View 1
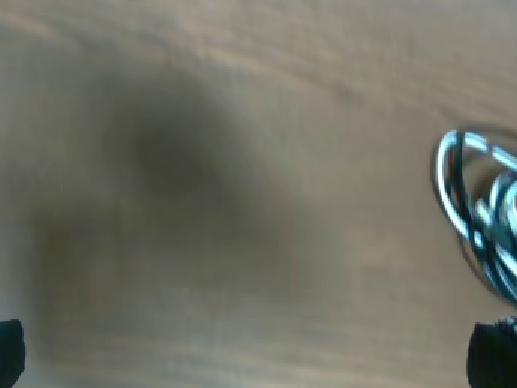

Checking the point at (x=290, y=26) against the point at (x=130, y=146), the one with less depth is the point at (x=130, y=146).
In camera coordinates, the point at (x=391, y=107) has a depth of 333 mm.
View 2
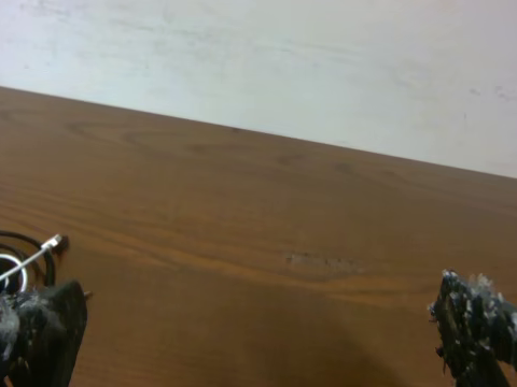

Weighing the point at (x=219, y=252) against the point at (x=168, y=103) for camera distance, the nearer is the point at (x=219, y=252).
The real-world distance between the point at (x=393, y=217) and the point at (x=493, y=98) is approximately 285 mm.
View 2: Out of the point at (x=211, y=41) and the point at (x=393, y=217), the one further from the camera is the point at (x=211, y=41).
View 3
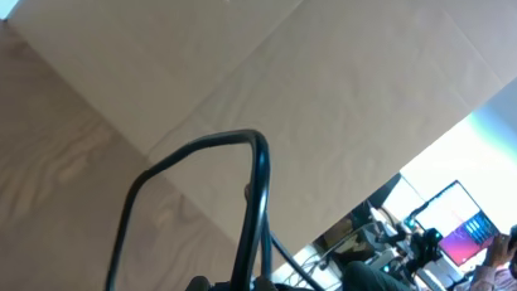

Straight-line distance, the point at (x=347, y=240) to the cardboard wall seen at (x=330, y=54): 2770 mm.
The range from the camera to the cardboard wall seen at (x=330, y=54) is 841 mm.
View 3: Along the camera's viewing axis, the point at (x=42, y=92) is 766 mm out.
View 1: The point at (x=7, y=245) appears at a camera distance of 234 mm.
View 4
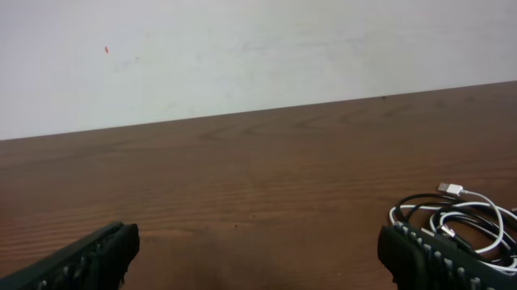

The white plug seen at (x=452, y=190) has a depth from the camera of 339 mm.
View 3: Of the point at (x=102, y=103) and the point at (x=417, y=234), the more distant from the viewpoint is the point at (x=417, y=234).
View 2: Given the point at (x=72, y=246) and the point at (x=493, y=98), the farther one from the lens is the point at (x=493, y=98).
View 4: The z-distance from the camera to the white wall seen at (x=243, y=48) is 555 mm.
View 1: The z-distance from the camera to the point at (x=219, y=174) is 279 mm.
